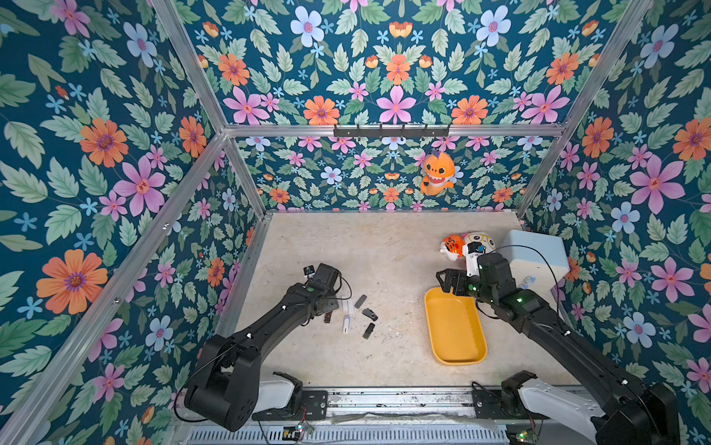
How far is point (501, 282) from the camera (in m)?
0.599
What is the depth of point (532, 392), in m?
0.609
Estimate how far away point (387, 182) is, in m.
1.154
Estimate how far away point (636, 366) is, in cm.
72.2
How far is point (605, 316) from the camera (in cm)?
82.1
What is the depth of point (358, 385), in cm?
78.8
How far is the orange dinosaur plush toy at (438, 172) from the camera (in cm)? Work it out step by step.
Actual span: about 10.9 cm
Opposite edges: (423, 171), (453, 174)
Apparent span = sqrt((453 - 423)^2 + (174 - 171)^2) = 30 px
Focal length: about 270 px
Distance = focal length * actual span / apparent span = 270 * 10.9 / 30 = 98.1 cm
